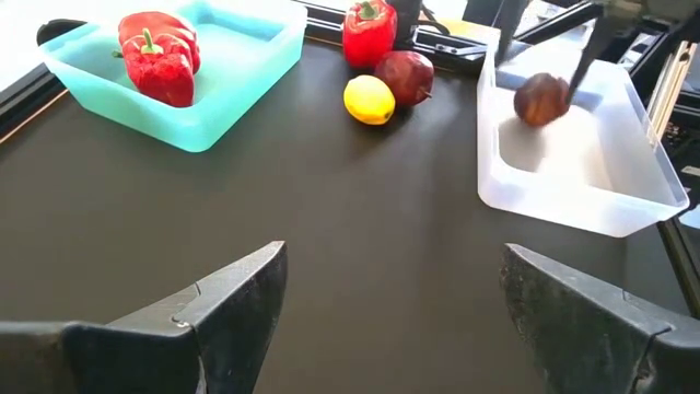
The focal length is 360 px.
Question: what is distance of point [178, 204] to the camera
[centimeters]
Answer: Looks like 33.3 cm.

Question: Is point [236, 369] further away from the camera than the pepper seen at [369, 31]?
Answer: nope

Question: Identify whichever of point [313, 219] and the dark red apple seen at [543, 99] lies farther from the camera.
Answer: That would be the dark red apple seen at [543, 99].

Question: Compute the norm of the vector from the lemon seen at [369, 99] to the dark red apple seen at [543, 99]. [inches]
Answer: ~8.3 in

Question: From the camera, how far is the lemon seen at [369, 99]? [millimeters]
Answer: 410 mm or so.

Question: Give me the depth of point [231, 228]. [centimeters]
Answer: About 32.5 cm from the camera.

